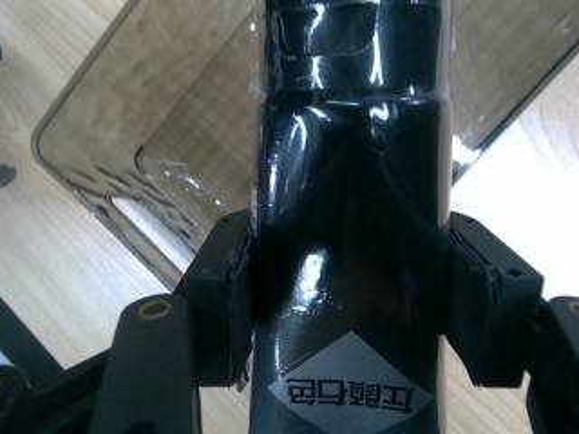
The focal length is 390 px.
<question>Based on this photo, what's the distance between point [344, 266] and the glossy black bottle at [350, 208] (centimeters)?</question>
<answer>It comes to 1.1 cm.</answer>
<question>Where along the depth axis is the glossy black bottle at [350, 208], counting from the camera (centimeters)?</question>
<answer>6.9 cm.</answer>
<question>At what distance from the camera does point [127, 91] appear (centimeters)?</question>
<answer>About 21.4 cm from the camera.</answer>
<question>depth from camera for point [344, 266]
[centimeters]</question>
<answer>It's roughly 7.1 cm from the lens.</answer>
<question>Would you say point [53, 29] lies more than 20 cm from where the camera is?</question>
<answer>yes</answer>
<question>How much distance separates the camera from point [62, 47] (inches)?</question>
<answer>Looks like 10.6 in.</answer>
